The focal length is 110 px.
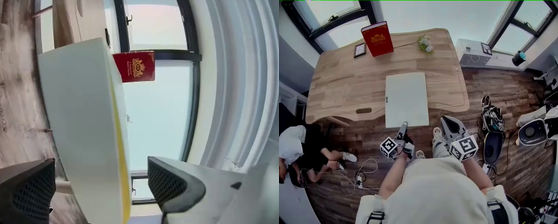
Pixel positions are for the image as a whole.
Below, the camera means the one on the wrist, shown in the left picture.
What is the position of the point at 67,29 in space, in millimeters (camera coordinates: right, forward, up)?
(-93, 105, 120)

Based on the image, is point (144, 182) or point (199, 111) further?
point (144, 182)

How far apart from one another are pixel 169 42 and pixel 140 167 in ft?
5.846

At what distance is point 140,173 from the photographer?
164.2cm

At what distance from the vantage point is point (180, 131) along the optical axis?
5.145ft

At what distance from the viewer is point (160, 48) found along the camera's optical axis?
1188mm

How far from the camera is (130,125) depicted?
4.640ft

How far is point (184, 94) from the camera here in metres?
1.414

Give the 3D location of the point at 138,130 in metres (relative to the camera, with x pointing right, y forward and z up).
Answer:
(-0.005, 1.455, -0.246)

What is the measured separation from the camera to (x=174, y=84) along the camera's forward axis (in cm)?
135.3

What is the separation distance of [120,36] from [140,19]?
34.4 cm

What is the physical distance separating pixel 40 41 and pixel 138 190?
2715 mm

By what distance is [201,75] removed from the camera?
4.256 feet

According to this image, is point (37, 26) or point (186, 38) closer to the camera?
point (37, 26)

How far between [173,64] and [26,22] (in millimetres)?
1664

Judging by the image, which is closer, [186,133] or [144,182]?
[186,133]

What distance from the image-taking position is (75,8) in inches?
4.52
